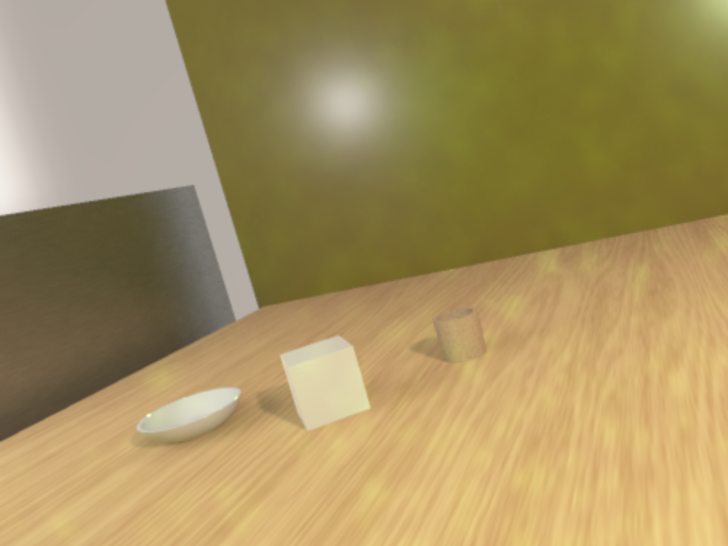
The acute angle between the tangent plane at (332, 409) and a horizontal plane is 90°.
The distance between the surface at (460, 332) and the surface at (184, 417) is 0.256 m.
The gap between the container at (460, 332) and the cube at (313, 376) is 0.080 m.
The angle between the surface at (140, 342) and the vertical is 0°.
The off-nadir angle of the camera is 83°.
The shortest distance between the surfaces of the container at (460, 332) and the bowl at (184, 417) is 0.174 m.
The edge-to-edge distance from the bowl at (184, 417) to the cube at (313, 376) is 0.050 m.
